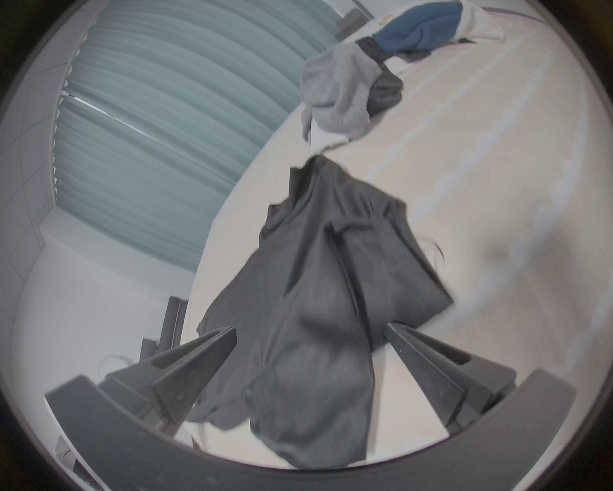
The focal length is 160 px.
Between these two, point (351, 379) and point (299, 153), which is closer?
point (351, 379)

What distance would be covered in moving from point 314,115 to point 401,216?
0.219m

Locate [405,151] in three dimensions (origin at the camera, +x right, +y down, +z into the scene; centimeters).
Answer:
(10.6, -10.1, 14.4)

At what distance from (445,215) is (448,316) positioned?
0.234 ft

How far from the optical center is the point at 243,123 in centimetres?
107.4

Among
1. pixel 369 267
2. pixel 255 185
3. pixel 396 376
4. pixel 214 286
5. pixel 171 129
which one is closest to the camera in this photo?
pixel 396 376

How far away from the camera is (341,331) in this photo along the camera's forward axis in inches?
4.78

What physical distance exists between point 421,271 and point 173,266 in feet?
9.420

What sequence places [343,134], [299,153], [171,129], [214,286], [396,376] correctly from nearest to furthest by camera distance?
1. [396,376]
2. [343,134]
3. [299,153]
4. [214,286]
5. [171,129]

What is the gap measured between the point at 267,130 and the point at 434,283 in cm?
147.9

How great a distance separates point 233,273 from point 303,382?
1.005 feet

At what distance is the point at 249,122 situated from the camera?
1080mm

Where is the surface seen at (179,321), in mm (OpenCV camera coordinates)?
(-1659, 988, 1725)

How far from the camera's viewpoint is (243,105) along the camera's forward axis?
97.4cm

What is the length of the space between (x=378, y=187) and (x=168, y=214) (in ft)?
6.810

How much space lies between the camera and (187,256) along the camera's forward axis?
198.7cm

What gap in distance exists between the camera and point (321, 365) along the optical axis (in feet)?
0.391

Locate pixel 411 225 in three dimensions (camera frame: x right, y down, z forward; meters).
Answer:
(0.085, -0.017, 0.118)

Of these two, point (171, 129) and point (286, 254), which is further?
point (171, 129)

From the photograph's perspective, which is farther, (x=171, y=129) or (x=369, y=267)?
(x=171, y=129)

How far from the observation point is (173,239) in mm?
1729

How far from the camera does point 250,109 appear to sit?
3.310 ft

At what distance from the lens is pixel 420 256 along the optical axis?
0.341ft
